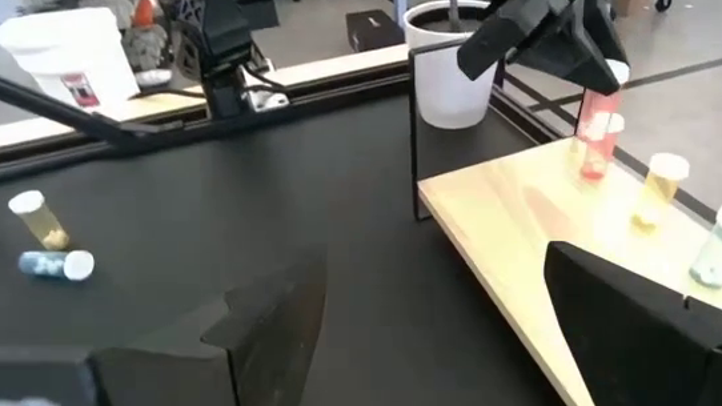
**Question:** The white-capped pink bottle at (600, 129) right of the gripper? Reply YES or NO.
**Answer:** YES

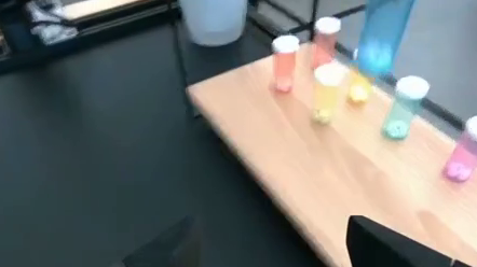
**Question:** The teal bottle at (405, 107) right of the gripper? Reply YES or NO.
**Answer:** YES

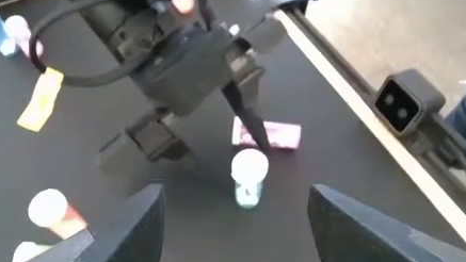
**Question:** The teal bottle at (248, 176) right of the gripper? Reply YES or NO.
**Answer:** YES

